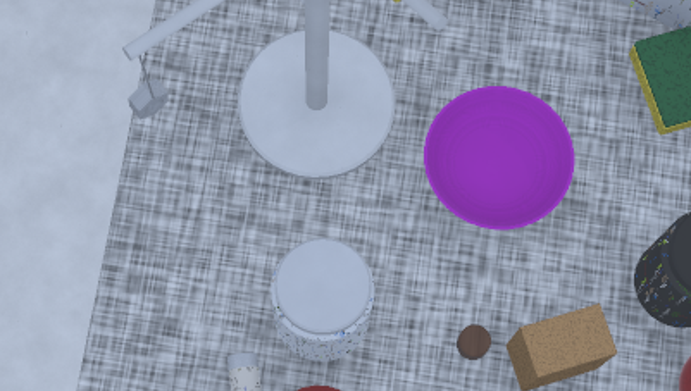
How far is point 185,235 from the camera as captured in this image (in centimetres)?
119.0

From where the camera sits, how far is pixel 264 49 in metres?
1.23

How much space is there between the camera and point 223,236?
1.19 meters

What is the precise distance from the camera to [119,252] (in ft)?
3.89

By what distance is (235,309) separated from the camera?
3.845ft

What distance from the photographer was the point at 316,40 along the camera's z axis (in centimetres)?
106.1

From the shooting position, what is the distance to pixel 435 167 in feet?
3.92

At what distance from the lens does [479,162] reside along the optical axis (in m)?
1.21
